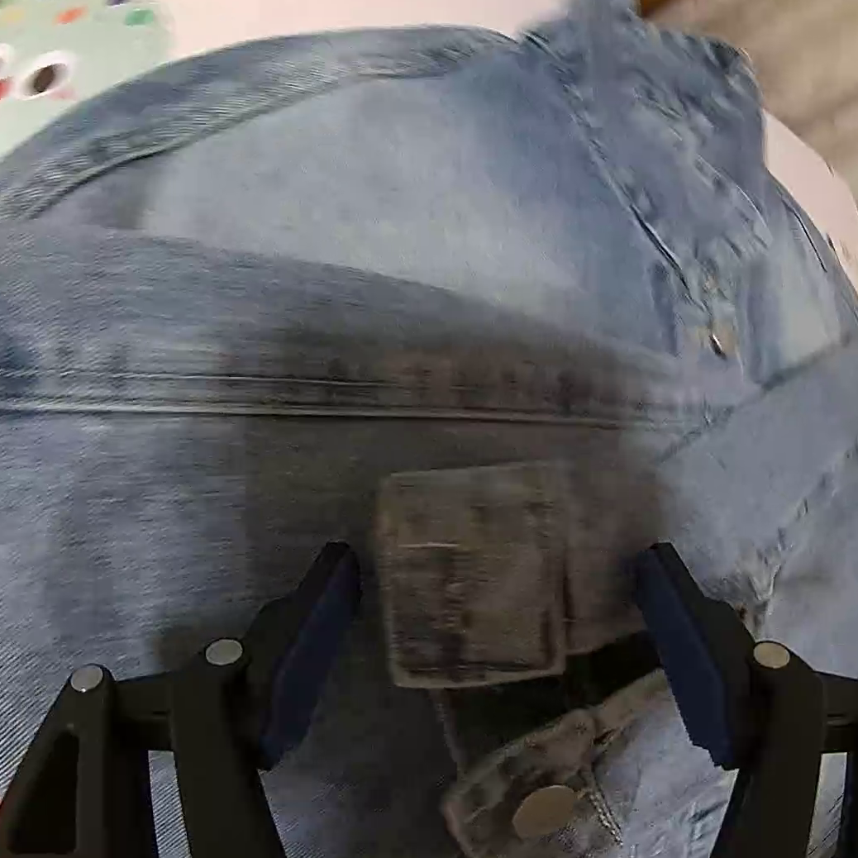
denim jacket pixel: column 299, row 293
